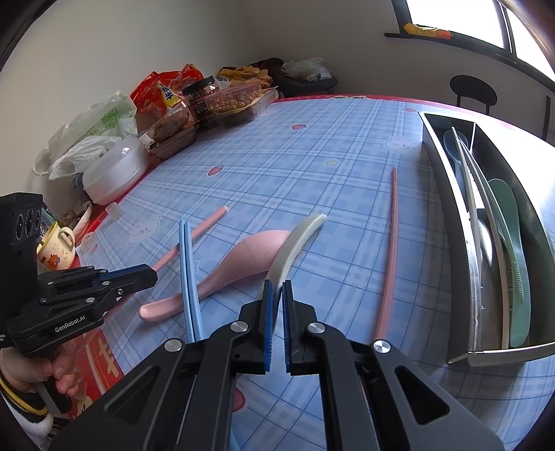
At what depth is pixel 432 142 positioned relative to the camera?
15.7 cm

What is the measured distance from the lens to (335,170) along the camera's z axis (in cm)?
22.3

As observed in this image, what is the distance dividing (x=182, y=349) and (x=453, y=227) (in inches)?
6.67

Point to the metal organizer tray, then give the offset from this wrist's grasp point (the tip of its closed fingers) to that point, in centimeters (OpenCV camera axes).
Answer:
[447, 180], offset (12.7, -7.4, -1.2)

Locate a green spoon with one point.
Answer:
(510, 243)

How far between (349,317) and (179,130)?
1.605 ft

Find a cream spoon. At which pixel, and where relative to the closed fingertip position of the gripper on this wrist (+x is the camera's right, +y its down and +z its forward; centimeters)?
(295, 243), offset (1.2, -2.8, 1.1)

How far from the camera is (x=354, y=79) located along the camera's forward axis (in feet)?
2.901

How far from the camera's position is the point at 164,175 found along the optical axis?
14.85 inches

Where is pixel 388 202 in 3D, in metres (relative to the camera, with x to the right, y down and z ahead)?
(0.100, -0.025, 0.170)

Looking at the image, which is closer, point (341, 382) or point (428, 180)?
point (341, 382)

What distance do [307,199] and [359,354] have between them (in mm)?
156

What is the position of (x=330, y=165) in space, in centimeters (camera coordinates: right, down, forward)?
(6.2, -7.4, 23.1)

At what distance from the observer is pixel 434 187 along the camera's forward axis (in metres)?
0.164

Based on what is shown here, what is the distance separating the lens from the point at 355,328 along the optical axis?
0.112 m

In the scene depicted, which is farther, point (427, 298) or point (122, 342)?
point (122, 342)

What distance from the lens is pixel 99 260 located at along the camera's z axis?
251 mm

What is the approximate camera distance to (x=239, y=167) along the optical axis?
290 mm

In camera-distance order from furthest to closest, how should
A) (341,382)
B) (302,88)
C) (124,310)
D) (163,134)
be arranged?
(302,88) > (163,134) > (124,310) > (341,382)

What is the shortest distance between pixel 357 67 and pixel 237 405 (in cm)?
129.2
